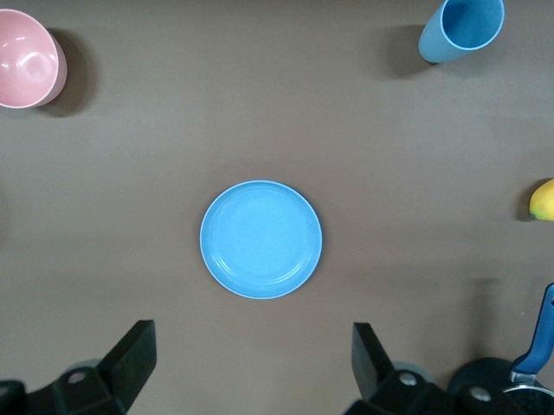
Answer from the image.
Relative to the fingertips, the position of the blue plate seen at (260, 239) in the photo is higher.
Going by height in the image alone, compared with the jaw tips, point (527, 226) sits higher.
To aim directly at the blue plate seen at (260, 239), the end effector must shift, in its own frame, down.
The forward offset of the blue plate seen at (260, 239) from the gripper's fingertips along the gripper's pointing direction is 401 mm.
